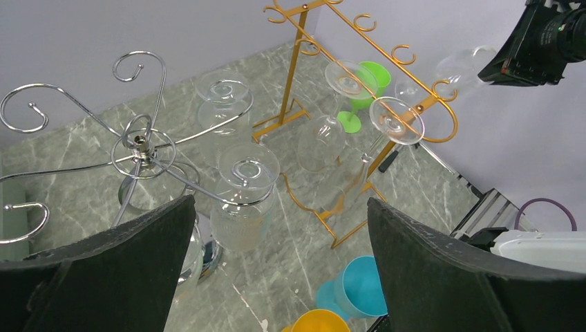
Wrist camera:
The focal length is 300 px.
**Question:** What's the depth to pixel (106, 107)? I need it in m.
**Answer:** 0.676

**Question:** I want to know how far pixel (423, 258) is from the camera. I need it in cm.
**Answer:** 8.5

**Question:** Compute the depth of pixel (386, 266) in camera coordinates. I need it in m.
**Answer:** 0.118

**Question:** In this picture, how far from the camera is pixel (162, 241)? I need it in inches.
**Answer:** 4.5

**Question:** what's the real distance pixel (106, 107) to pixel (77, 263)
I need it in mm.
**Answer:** 731

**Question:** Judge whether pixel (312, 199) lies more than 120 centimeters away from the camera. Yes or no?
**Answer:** no

